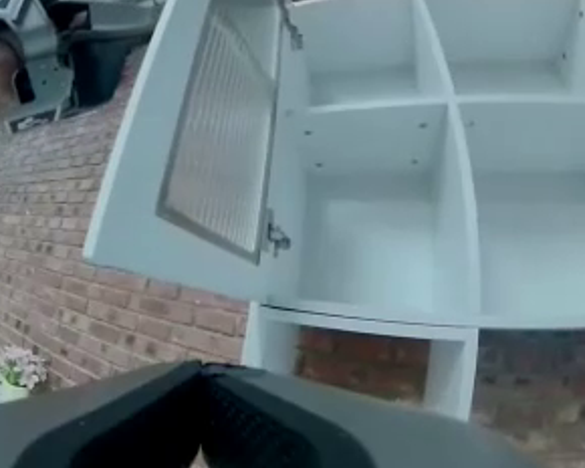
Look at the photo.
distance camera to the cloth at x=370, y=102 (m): No cloth visible
